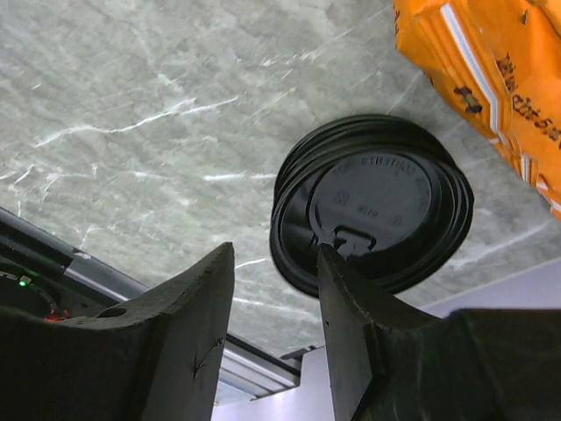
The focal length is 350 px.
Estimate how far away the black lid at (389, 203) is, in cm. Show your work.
True span ≈ 8.7 cm
Edges: (274, 208), (472, 200)
Span in pixels = √((472 − 274)² + (208 − 200)²) = 198 px
Distance from the camera = focal length × true span ÷ span in pixels = 350 × 8.7 ÷ 198 = 15.4 cm
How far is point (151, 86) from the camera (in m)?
0.170
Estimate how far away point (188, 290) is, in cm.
9.2
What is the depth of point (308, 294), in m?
0.175
